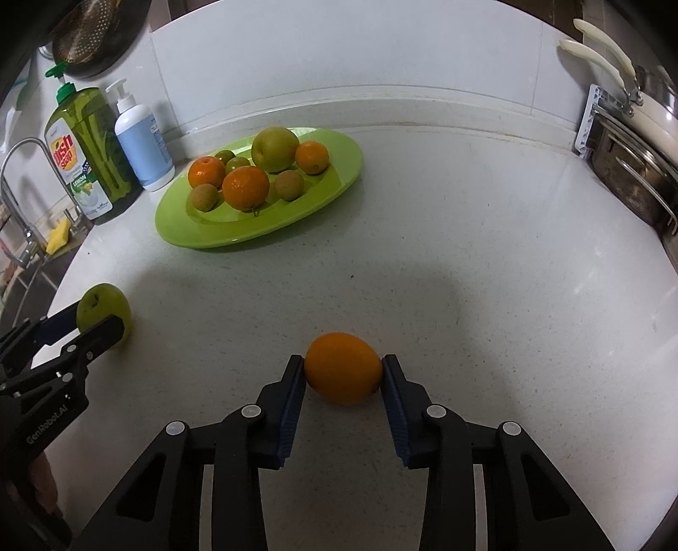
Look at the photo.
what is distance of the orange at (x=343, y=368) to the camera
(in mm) The depth is 104 mm.
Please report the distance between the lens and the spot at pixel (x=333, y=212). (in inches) Close to 8.1 in.
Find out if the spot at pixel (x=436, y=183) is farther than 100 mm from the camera yes
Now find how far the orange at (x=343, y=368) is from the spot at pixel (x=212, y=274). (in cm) Looks like 13.2 cm.
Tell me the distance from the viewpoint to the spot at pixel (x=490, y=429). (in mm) Roughly 67 mm.
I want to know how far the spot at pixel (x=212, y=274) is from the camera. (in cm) About 17.9 cm.
